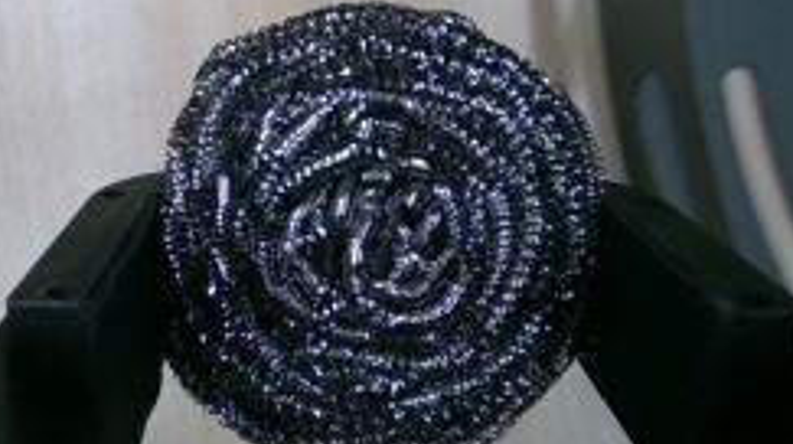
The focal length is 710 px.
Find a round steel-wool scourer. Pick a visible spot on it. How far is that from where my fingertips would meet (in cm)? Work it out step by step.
Where the fingertips would meet: at (355, 210), depth ≈ 11.2 cm
Round steel-wool scourer: at (383, 168), depth ≈ 7.1 cm
Ahead = object depth − fingertip depth = 7.1 − 11.2 = -4.1 cm
Right of the fingertips ≈ 0.0 cm
Down from the fingertips ≈ -0.7 cm
Distance = √(ahead² + right² + down²) = √((-4.1)² + 0.0² + (-0.7)²) = 4.2 cm
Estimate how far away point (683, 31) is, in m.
0.166
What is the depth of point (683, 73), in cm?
16.7
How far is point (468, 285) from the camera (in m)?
0.072
